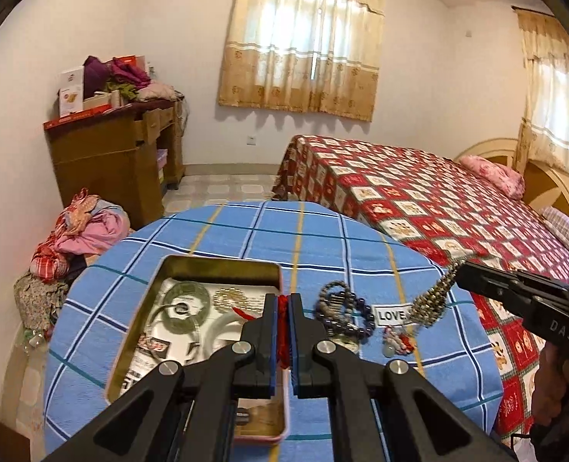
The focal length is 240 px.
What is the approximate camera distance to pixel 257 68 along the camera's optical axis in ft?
5.530

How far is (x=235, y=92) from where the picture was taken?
1.773 metres

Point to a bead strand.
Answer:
(433, 302)

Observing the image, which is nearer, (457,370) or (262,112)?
(457,370)

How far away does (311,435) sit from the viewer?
149mm

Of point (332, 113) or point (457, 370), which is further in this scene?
point (332, 113)

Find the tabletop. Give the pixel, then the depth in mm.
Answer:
(316,244), 382 mm

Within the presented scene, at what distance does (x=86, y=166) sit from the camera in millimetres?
857

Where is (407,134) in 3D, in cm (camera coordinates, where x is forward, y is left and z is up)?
(225.0, -137.7, 109.4)

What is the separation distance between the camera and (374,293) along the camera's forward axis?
307mm

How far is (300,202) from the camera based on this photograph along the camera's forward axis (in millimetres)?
510

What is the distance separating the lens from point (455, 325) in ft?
0.787

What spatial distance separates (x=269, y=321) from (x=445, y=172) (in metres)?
1.582

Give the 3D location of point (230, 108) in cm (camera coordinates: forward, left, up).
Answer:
(189.9, 47.9, 111.2)

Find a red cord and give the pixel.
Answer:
(284, 330)

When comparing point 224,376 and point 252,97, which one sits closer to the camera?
point 224,376

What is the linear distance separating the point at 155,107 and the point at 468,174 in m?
2.143

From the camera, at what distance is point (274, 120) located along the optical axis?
2046mm

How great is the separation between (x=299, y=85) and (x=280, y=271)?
206.5cm

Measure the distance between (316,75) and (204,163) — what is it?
4.405 ft
